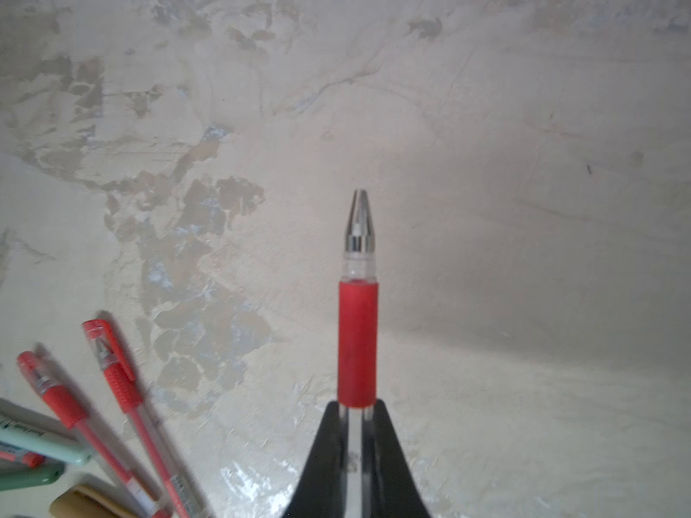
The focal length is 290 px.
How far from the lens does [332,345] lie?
0.567 feet

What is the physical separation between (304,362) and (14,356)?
8.75 inches

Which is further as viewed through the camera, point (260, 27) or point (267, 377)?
point (260, 27)

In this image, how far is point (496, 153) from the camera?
169 millimetres

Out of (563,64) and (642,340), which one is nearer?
(642,340)

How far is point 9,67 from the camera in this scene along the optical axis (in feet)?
0.902

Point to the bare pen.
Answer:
(357,341)

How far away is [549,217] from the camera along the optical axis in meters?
0.157

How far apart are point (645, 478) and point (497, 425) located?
0.066m

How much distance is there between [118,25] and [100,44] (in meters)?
0.022

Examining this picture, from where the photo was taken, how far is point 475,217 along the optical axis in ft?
0.544

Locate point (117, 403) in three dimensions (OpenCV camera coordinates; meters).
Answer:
(-0.150, 0.089, 0.198)

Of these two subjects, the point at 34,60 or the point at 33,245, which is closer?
the point at 33,245

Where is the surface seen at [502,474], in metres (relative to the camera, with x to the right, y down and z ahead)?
(0.079, 0.101, 0.145)

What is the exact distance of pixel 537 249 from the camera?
15.6cm

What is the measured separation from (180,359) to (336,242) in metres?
0.124

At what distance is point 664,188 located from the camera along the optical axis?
14.8cm

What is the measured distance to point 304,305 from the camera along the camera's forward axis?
180 mm
